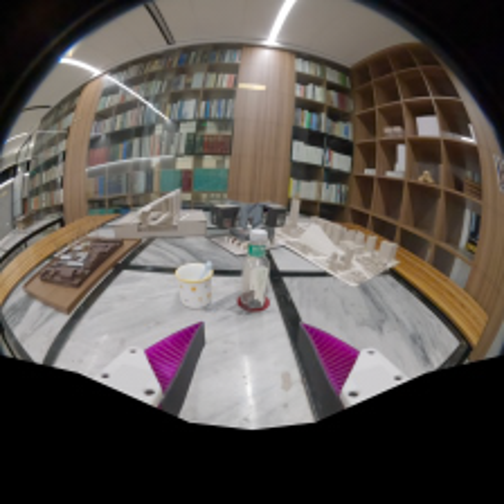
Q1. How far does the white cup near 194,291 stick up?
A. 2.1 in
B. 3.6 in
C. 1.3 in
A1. B. 3.6 in

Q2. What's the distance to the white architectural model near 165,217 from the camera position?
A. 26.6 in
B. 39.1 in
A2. B. 39.1 in

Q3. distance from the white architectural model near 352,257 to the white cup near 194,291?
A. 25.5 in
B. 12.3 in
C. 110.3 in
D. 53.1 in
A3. A. 25.5 in

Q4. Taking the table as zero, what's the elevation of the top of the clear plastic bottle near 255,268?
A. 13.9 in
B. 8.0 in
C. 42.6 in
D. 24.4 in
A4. B. 8.0 in

